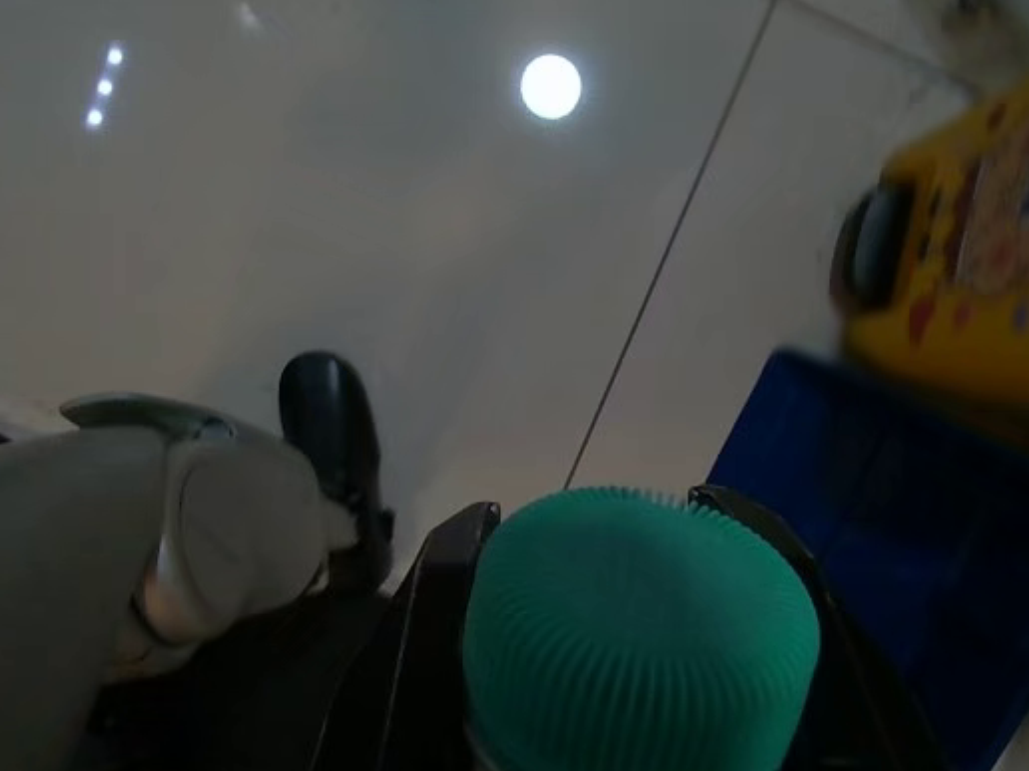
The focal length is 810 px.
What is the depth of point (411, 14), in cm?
63.6
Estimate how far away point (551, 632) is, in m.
0.06
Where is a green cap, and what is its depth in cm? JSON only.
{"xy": [641, 650], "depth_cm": 6.2}
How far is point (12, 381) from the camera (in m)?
0.62
